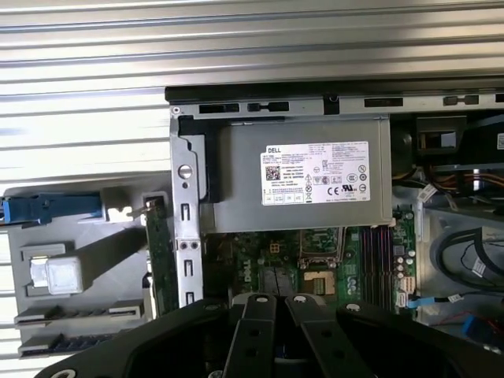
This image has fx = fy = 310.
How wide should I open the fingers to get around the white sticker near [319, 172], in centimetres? 4.2 centimetres
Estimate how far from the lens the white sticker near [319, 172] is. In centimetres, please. 22.3 centimetres
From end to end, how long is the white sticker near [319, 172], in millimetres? 77 millimetres
